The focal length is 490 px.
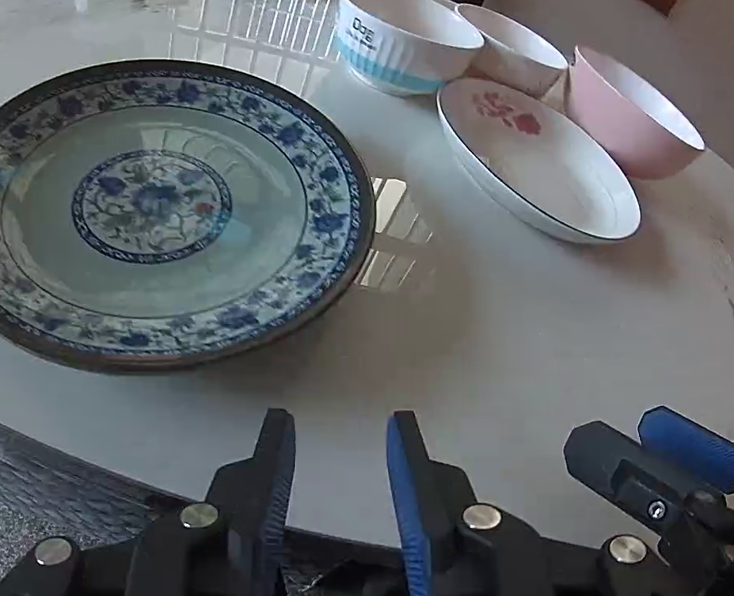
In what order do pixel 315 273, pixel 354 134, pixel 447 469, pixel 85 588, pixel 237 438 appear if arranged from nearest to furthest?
1. pixel 85 588
2. pixel 447 469
3. pixel 237 438
4. pixel 315 273
5. pixel 354 134

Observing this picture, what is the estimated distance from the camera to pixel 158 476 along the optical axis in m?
0.146

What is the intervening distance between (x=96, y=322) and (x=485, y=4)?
4.101ft

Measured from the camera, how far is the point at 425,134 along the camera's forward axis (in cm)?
32.8

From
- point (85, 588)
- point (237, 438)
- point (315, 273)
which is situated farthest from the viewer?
point (315, 273)

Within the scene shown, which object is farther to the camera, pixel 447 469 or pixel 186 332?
pixel 186 332

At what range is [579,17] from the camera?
104.4 centimetres

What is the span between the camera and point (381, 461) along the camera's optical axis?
0.580 ft

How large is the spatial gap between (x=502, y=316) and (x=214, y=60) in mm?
259

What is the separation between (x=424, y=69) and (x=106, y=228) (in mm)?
240

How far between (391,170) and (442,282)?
0.085 meters

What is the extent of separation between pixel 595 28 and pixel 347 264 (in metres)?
1.291

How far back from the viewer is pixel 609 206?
1.114 ft

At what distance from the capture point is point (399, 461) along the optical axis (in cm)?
9.9

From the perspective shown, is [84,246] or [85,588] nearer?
[85,588]

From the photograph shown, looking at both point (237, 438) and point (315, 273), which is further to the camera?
point (315, 273)

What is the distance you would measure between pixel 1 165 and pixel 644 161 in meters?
0.444

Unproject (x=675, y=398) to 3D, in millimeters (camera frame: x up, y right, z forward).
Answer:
(-63, 196, 258)

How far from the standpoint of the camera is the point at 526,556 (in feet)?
0.215

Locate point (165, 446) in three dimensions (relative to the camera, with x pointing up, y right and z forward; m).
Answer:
(-0.052, -0.069, 0.152)

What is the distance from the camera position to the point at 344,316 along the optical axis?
211 mm

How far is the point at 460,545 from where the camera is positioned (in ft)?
0.237

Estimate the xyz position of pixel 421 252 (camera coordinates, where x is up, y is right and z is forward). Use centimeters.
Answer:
(2.3, 2.8, 25.1)
